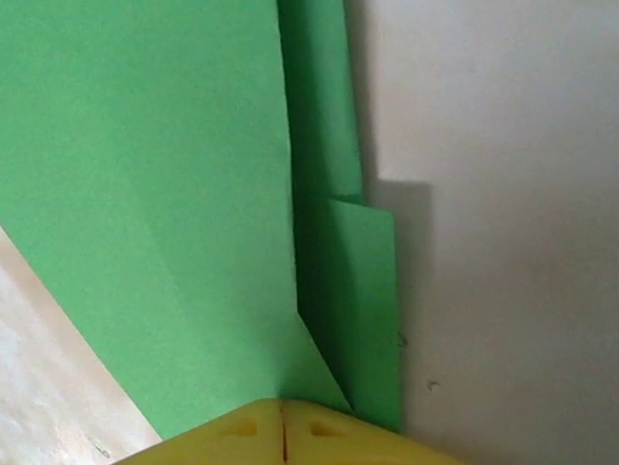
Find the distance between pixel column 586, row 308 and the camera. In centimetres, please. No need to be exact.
It's 6 cm away.
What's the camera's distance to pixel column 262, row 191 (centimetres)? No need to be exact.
It's about 8 cm away.
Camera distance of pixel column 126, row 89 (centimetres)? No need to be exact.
Maybe 9 cm.
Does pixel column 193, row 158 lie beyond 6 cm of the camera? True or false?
true
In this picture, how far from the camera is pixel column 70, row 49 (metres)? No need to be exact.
0.09 m, roughly.
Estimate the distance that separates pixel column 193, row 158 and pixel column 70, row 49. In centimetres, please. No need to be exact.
About 3 cm apart.
